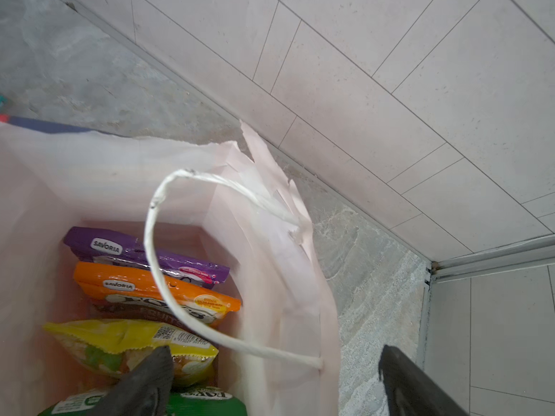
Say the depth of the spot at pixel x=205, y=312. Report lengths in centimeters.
22.3
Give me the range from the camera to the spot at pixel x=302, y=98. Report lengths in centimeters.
42.8
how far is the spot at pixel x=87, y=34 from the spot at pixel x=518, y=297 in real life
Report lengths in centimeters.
83.5
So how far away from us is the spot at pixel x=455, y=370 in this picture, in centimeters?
40.2
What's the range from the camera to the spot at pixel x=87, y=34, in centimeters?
43.3
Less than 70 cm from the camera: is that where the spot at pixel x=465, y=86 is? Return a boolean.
True
